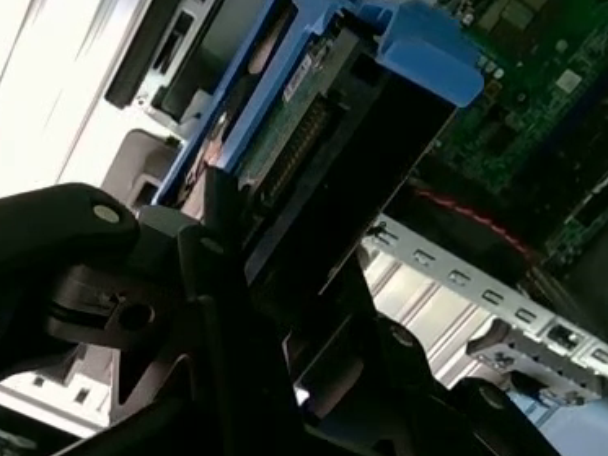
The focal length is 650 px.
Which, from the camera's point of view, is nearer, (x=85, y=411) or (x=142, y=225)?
(x=142, y=225)

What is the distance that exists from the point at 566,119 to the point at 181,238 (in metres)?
0.405

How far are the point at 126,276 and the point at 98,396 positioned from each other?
0.493 m

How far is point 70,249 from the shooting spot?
95mm

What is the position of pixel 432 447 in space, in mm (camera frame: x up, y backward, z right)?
(-31, -90, 18)

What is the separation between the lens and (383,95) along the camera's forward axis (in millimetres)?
123

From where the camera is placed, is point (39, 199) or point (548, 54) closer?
point (39, 199)

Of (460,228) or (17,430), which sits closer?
(460,228)

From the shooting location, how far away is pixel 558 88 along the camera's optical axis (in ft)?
1.495

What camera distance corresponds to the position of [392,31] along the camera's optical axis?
0.388 ft

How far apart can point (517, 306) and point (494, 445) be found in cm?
23.6

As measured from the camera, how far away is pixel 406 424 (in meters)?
0.095

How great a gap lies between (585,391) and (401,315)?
6.14 inches

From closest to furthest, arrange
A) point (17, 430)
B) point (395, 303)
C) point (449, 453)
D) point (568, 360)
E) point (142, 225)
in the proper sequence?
point (449, 453) < point (142, 225) < point (568, 360) < point (395, 303) < point (17, 430)

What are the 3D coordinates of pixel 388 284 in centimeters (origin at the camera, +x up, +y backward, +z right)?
(-4.5, -52.4, 6.6)

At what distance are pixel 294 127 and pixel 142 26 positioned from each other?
0.497 feet

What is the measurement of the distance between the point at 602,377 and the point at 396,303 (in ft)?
0.521

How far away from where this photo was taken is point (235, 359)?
0.281ft

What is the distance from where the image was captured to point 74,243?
0.315 ft

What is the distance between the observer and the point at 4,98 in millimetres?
426

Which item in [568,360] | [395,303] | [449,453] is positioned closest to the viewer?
[449,453]

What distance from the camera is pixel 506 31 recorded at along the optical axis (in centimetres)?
43.4

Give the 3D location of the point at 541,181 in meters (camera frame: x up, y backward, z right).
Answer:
(0.030, -0.451, 0.155)
